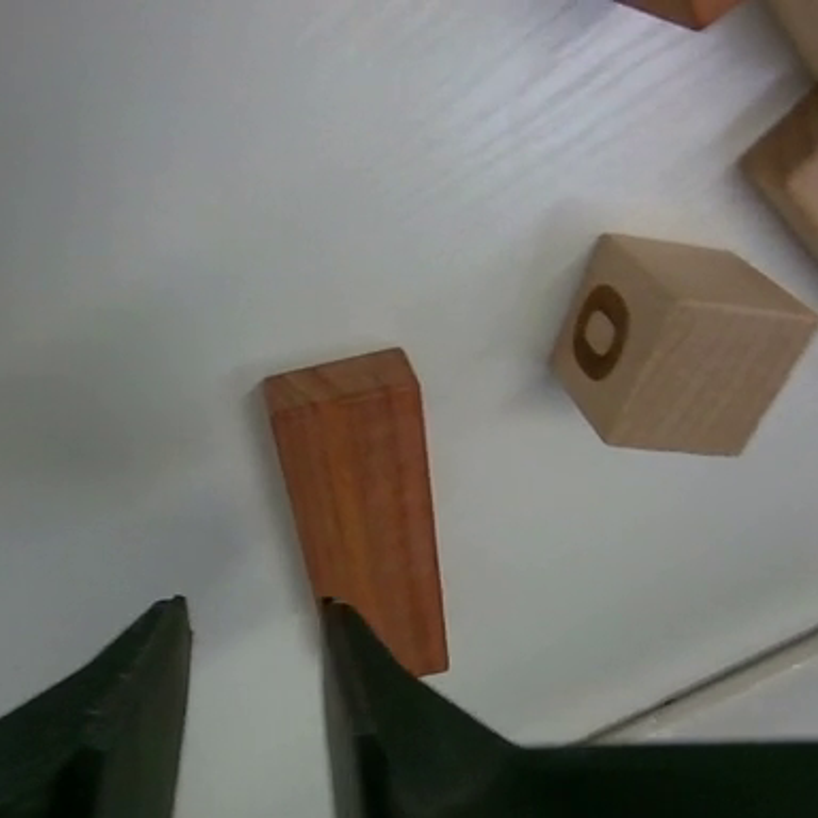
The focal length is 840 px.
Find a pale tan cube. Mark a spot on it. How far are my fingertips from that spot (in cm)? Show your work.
Where the fingertips would meet: at (251, 616), depth ≈ 14.9 cm
Pale tan cube: at (680, 341), depth ≈ 14.2 cm
Forward = object depth - fingertip depth = 14.2 - 14.9 = -0.7 cm
Right of the fingertips ≈ 7.4 cm
Down from the fingertips ≈ -4.8 cm
Total distance = sqrt(forward^2 + right^2 + down^2) = sqrt((-0.7)^2 + 7.4^2 + (-4.8)^2) = 8.8 cm
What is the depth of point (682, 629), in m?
0.240
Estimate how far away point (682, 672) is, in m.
0.253
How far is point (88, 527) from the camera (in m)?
0.189
